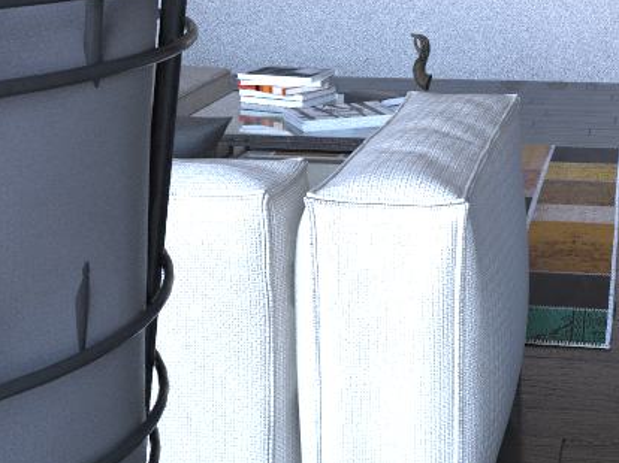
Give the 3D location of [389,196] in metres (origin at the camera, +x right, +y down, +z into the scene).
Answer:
(0.13, -0.06, 2.10)

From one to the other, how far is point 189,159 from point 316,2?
16.7 ft

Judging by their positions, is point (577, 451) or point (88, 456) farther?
point (577, 451)

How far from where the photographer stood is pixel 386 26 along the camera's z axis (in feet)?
23.9

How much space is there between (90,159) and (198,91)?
4.19 metres

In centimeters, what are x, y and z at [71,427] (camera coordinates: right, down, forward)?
(-18, 14, 100)

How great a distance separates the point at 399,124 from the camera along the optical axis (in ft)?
8.72

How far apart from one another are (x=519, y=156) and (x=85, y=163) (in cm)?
203

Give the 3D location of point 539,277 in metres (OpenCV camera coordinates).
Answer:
(0.65, 0.13, 3.76)

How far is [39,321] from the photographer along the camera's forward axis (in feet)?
3.13

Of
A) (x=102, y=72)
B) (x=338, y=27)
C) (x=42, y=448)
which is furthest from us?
(x=338, y=27)

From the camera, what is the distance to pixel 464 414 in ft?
7.11

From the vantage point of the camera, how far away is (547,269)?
383 centimetres

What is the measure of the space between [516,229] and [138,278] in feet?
5.41

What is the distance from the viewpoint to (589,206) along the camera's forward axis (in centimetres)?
450

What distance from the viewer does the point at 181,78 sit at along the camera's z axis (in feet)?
16.8

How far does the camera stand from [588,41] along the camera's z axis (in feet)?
23.0

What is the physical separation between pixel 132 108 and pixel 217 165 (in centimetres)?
131

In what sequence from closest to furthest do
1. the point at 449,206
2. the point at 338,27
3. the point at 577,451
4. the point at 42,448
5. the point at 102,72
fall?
1. the point at 102,72
2. the point at 42,448
3. the point at 449,206
4. the point at 577,451
5. the point at 338,27

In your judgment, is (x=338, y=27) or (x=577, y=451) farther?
(x=338, y=27)

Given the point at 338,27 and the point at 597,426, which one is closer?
the point at 597,426

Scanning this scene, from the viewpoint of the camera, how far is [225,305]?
7.22ft

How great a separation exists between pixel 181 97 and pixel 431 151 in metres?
2.66
